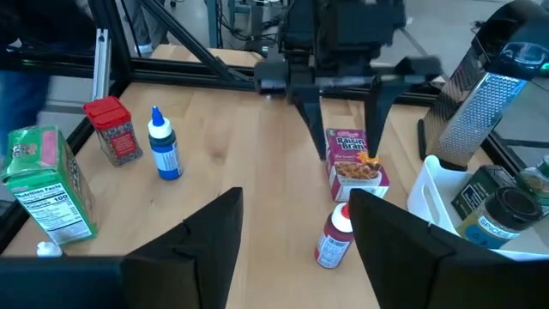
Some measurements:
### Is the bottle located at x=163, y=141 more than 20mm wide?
Yes.

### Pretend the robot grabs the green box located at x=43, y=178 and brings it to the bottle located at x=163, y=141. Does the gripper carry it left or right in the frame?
right

